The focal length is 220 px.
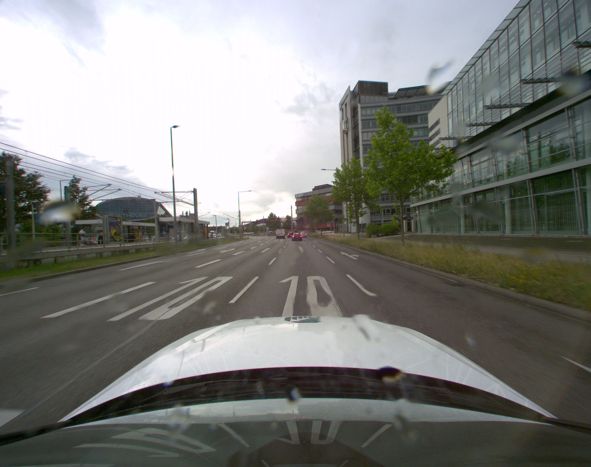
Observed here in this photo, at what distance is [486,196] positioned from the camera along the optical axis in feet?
67.9

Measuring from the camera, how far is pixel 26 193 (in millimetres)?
29606

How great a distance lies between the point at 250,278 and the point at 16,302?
571 centimetres

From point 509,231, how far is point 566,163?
616 centimetres

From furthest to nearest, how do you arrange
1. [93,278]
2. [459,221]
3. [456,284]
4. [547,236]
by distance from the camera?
[459,221] > [547,236] > [93,278] > [456,284]

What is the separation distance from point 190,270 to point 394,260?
1006 cm

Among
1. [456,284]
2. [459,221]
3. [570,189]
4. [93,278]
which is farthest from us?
[459,221]

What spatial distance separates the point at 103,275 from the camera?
29.1ft

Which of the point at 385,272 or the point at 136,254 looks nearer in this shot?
the point at 385,272

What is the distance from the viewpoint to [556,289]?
4.48 m

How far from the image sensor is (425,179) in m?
12.5

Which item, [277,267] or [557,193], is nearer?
[277,267]

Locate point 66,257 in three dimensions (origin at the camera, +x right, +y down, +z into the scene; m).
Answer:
(-12.12, 1.27, 11.48)

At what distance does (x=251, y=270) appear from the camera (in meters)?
9.50

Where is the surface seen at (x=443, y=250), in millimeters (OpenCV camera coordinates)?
(6481, 831, 9951)

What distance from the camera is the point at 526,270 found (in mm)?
5482

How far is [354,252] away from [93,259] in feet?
54.5

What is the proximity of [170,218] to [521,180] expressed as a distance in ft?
103

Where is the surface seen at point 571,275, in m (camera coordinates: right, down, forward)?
(6.27, 0.98, 5.10)

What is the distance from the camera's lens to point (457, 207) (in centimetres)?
2319

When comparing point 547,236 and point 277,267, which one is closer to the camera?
point 277,267

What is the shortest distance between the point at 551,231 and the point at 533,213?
5.19 feet

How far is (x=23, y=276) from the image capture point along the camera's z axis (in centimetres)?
815
